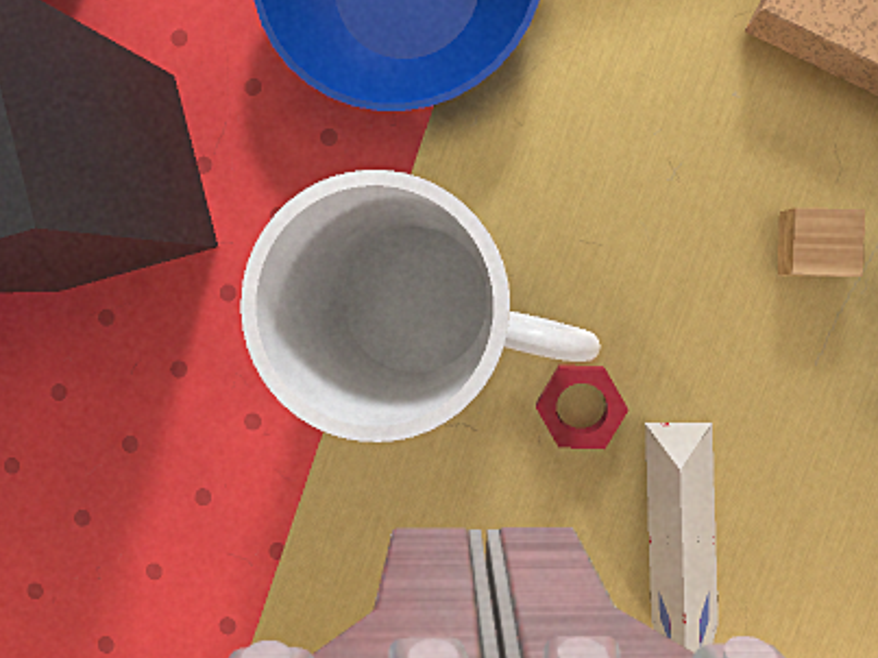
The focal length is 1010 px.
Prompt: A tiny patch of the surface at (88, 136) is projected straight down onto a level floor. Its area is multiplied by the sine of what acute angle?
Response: 0 deg

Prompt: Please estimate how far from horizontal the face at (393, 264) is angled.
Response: 0 deg

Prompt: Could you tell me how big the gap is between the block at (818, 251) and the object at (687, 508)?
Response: 0.066 metres

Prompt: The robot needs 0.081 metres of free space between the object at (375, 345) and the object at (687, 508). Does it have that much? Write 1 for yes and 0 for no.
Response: 0

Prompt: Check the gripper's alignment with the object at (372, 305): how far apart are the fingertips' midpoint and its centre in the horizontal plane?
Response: 0.054 metres

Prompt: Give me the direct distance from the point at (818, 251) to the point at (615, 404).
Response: 0.097 metres

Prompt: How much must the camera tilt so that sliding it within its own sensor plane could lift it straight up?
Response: 84 deg

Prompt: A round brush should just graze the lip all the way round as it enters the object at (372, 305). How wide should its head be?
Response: 0.077 metres

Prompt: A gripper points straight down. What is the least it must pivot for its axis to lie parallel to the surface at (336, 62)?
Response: 40 deg

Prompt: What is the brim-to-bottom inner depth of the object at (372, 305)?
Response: 0.110 metres

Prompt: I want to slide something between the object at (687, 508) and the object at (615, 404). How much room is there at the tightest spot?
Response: 0.011 metres

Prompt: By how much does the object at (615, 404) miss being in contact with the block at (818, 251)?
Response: 0.079 metres

